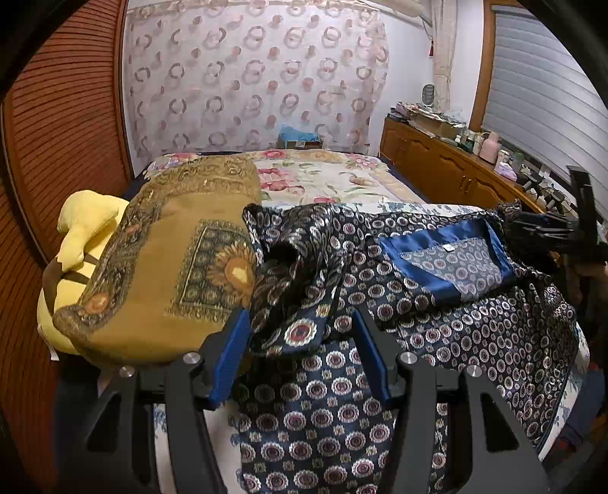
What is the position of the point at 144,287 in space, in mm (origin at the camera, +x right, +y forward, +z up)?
(-120, 150, -27)

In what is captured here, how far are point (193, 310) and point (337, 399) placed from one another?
121 millimetres

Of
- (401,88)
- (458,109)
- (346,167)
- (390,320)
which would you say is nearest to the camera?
(390,320)

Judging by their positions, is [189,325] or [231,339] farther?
[189,325]

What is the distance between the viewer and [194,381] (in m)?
0.062

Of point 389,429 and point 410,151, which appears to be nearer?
point 389,429

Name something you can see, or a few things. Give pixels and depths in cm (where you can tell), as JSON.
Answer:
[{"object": "floral bedspread", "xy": [322, 174], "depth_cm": 114.6}, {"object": "mustard patterned cushion", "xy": [171, 266], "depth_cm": 16.1}, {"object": "yellow plush toy", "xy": [84, 224]}, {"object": "wooden cabinet", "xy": [447, 163], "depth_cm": 135.9}, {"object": "slatted wooden door", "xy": [57, 114]}]

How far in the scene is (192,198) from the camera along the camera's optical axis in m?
0.237

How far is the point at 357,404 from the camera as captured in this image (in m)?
0.145

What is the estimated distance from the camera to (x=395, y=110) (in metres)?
1.788

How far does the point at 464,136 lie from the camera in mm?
1381

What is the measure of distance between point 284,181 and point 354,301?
92.3 centimetres

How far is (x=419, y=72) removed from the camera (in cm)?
160.8

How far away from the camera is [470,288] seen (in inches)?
8.69

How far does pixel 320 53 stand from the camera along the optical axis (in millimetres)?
1419

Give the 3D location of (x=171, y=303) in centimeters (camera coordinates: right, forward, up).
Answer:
(-8.6, 13.6, -3.4)

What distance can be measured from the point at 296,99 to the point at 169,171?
6.024 feet

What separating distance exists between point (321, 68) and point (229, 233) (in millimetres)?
2041
